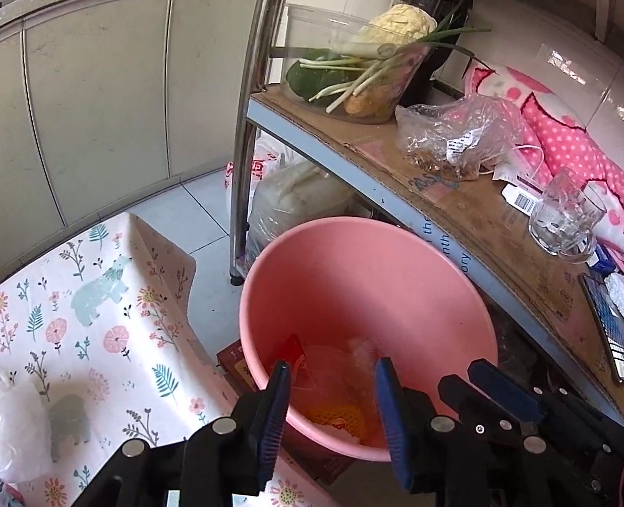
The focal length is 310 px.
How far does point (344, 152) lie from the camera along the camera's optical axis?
37.1 centimetres

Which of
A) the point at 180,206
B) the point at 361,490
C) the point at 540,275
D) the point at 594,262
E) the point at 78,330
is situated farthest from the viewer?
the point at 180,206

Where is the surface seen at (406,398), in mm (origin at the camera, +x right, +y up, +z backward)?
(30, -46, -88)

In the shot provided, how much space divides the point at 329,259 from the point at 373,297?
84 millimetres

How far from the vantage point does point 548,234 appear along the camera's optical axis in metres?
0.295

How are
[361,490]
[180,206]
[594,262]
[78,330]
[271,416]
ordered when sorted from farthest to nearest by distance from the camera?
1. [180,206]
2. [361,490]
3. [594,262]
4. [78,330]
5. [271,416]

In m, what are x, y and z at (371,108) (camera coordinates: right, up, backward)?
(0.082, 0.213, -0.412)

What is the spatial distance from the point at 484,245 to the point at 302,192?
338 millimetres

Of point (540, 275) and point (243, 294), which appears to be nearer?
point (243, 294)

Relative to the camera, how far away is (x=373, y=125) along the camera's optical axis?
42.5cm

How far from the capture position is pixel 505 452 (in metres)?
0.058

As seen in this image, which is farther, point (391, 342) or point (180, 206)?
point (180, 206)

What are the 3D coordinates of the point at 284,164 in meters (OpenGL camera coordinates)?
(-0.075, 0.242, -0.815)

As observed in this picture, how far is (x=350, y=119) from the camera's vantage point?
41.7 centimetres

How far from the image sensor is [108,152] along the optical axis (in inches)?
29.28

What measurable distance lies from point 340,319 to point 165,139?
830 mm

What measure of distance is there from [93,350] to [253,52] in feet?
1.498

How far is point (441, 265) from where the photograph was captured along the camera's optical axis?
0.303 metres

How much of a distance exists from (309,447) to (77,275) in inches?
13.19

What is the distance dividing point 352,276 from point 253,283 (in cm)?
15.1

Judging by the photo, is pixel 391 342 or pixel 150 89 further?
pixel 150 89

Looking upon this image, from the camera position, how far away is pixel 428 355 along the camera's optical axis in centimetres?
33.3

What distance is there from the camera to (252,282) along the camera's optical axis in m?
0.233
